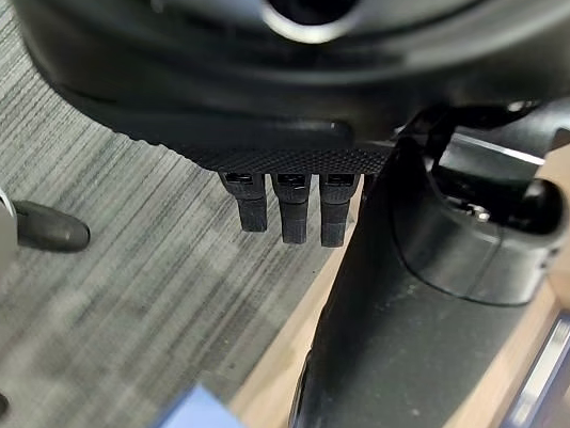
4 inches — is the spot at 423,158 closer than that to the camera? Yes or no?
yes

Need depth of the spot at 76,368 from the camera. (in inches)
21.3

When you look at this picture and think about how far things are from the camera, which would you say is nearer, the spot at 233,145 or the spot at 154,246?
spot at 233,145

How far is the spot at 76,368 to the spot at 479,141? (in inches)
26.1

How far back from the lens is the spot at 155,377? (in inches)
23.0

